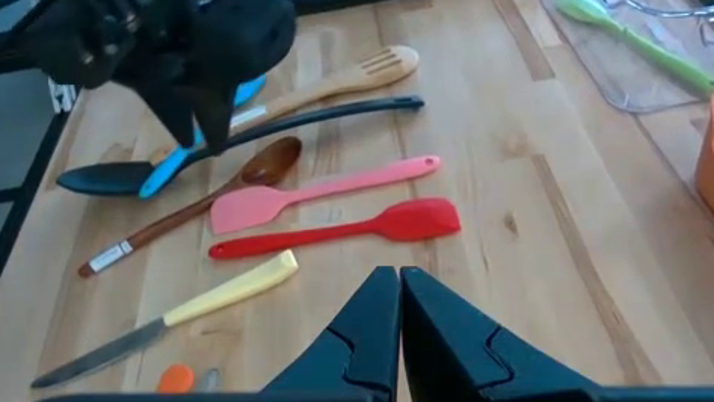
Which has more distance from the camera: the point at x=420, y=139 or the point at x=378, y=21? The point at x=378, y=21 is deeper.
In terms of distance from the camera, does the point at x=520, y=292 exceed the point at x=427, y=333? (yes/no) Yes.
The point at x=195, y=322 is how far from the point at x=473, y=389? 0.353 meters or so.
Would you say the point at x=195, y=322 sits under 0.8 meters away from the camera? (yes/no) Yes.
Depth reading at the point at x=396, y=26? It's 0.590 meters away.
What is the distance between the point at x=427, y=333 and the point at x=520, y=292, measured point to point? Just about 0.295 meters.
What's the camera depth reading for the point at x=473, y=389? Looks like 0.062 meters.
